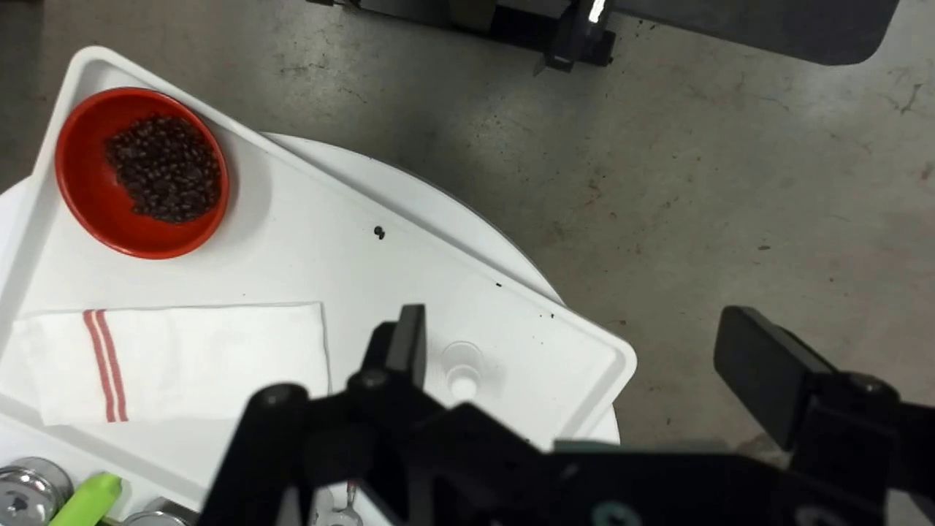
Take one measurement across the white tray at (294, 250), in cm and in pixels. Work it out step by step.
Actual span ≈ 65.7 cm
Edge pixels: (31, 186), (618, 391)
Span in the image = √((618 − 31)² + (391 − 186)²) = 622 px
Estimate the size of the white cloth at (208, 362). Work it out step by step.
Actual span ≈ 33.4 cm
Edge pixels: (31, 369), (326, 358)
Span in the image = √((326 − 31)² + (369 − 358)²) = 295 px
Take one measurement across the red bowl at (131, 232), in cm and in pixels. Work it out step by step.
Actual span ≈ 16.0 cm
Edge pixels: (106, 244), (177, 102)
Span in the image = √((177 − 106)² + (244 − 102)²) = 159 px
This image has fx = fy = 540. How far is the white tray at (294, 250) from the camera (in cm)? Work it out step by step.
Distance = focal length × actual span / span in the image = 540 × 65.7 / 622 = 57.0 cm
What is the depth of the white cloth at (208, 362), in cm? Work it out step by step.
Distance = focal length × actual span / span in the image = 540 × 33.4 / 295 = 61.1 cm
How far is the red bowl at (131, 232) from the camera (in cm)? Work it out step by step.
Distance = focal length × actual span / span in the image = 540 × 16.0 / 159 = 54.3 cm
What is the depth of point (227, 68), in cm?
125.1
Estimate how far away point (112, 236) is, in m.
0.537
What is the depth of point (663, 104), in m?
1.225
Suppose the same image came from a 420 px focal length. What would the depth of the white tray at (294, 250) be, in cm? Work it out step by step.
Distance = focal length × actual span / span in the image = 420 × 65.7 / 622 = 44.4 cm
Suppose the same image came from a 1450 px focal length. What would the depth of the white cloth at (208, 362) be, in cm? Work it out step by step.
Distance = focal length × actual span / span in the image = 1450 × 33.4 / 295 = 164.2 cm
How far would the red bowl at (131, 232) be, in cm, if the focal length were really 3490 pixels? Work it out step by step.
Distance = focal length × actual span / span in the image = 3490 × 16.0 / 159 = 351.2 cm
